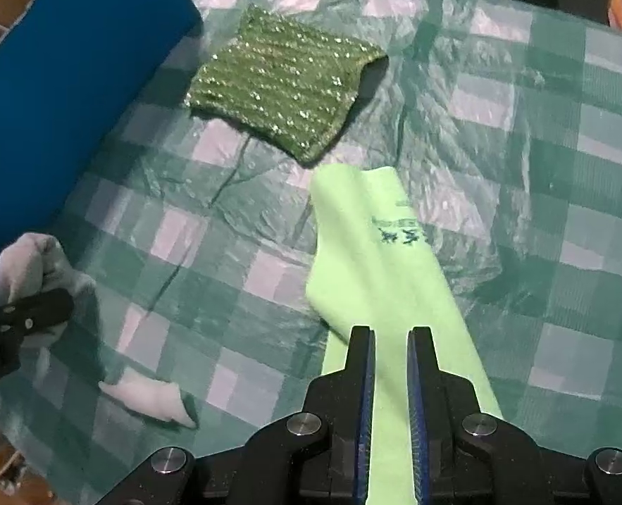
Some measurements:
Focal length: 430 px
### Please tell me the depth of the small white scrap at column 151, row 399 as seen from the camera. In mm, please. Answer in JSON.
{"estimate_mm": 200}

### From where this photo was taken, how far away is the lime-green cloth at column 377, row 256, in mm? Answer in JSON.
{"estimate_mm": 191}

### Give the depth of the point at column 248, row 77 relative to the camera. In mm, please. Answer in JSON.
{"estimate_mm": 233}

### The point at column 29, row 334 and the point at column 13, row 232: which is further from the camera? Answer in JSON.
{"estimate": "point at column 13, row 232"}

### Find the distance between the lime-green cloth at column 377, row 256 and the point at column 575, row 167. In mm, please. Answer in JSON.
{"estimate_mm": 107}

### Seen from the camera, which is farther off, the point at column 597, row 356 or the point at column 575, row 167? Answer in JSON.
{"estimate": "point at column 575, row 167"}

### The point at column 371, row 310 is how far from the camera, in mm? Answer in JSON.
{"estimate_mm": 186}

